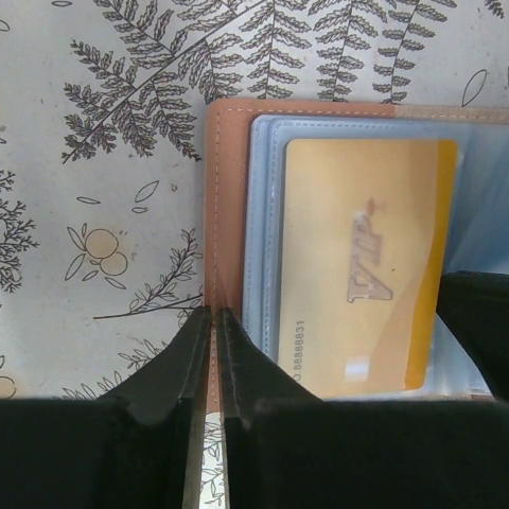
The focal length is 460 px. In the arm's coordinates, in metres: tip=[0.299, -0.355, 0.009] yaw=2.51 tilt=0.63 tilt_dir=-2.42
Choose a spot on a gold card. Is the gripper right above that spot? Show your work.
Gold card: pixel (367, 186)
Spot straight below the gripper: (213, 310)
Offset right in the picture: about 0.045 m
Offset up in the picture: about 0.042 m
Picture right, in the arm's axes = (cos(yaw), sin(yaw)) = (cos(2.51), sin(2.51)) = (-0.807, 0.590)
Picture up, in the arm's axes = (-sin(yaw), cos(yaw)) = (-0.590, -0.807)
Move = offset right * picture right + offset up * picture up = 0.045 * (-0.807, 0.590) + 0.042 * (-0.590, -0.807) = (-0.061, -0.007) m
New position = tip + move = (0.299, -0.355) + (-0.061, -0.007) = (0.238, -0.362) m
Length of the move = sqrt((-0.061)^2 + (-0.007)^2) = 0.061 m
Lined up (within 0.02 m)? 0.061 >= 0.02, so no
